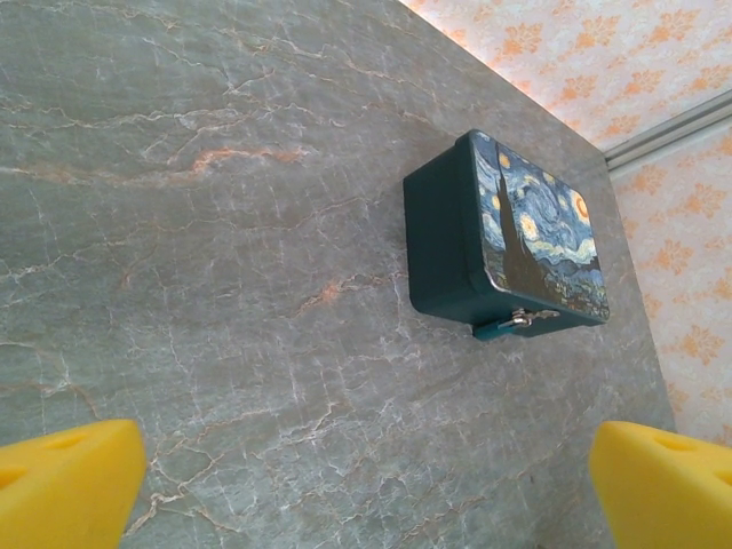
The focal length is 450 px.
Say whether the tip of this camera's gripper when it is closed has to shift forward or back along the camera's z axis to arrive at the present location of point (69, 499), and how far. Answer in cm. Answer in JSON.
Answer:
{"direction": "back", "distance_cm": 2.1}

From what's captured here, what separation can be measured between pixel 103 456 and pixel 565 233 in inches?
14.81

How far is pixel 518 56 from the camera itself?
59.1 cm

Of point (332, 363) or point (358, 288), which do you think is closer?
point (332, 363)

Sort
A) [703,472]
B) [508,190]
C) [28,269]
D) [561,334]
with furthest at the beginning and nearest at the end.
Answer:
1. [561,334]
2. [508,190]
3. [28,269]
4. [703,472]

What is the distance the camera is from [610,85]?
2.127ft

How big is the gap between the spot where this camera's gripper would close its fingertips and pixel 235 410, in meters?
0.163

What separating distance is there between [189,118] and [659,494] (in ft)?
0.933

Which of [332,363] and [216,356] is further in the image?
[332,363]

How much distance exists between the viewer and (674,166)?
0.734m

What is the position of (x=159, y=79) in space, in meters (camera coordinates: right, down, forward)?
(-0.121, -0.118, 0.268)

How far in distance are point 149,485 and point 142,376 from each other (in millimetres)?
49

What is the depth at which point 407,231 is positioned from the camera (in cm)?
36.5

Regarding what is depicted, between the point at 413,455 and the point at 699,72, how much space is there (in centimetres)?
69.2

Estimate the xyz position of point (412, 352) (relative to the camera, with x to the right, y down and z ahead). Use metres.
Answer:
(0.038, 0.057, 0.331)

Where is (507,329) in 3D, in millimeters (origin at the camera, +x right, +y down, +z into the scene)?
(121, 45, 369)

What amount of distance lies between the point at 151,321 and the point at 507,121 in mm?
483

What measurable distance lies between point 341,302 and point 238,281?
0.073 meters

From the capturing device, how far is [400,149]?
398mm

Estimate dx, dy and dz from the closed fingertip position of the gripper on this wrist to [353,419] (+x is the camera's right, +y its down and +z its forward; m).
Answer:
(-0.005, 0.056, 0.189)

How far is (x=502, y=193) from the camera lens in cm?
33.2

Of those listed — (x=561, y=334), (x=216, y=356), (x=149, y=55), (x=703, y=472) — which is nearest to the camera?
(x=703, y=472)

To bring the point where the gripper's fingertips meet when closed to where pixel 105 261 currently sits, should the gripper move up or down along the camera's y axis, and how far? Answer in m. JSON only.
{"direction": "up", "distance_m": 0.042}

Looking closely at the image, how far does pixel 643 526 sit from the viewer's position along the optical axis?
7.8 centimetres

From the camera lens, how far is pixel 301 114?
1.093 feet

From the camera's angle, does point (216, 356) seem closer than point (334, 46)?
Yes

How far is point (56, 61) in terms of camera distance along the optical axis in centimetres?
23.3
